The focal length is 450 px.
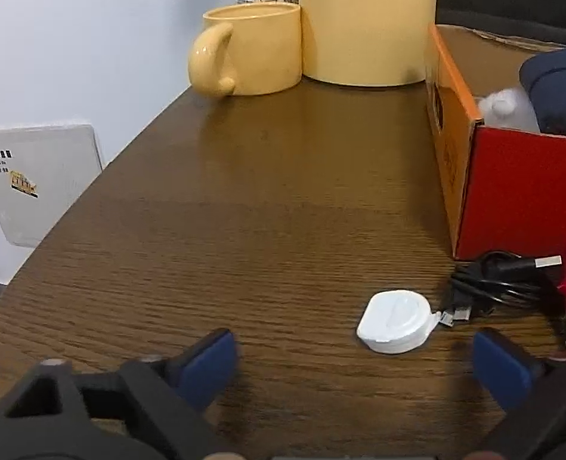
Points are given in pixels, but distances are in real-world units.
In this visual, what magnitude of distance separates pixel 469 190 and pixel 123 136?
768 mm

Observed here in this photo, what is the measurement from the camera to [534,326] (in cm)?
16.4

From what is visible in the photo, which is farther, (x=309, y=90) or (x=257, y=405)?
(x=309, y=90)

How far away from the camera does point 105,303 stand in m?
0.200

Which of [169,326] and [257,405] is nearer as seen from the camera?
[257,405]

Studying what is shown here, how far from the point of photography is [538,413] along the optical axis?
67 millimetres

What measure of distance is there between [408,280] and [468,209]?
0.042 metres

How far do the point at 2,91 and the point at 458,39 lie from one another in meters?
0.923

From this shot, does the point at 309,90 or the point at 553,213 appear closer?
the point at 553,213

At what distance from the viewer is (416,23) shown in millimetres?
373

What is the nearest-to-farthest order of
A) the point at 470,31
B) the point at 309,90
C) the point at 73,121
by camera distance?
the point at 470,31, the point at 309,90, the point at 73,121

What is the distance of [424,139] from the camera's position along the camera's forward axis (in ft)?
1.024

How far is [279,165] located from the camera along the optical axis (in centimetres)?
29.3

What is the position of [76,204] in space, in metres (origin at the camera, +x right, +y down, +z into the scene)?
(-0.139, -0.016, 0.276)

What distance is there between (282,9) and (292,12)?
0.169 ft

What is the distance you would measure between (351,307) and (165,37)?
0.652m

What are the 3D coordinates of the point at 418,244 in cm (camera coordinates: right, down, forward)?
(6.8, 0.8, 21.6)

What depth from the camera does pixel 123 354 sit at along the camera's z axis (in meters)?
0.174

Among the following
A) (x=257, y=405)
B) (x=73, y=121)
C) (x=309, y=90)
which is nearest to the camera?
(x=257, y=405)

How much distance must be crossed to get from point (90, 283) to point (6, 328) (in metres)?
0.052

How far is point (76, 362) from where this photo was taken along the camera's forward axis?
17.1cm

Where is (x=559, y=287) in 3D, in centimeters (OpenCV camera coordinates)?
(10.7, 2.4, 15.0)

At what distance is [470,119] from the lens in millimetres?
164
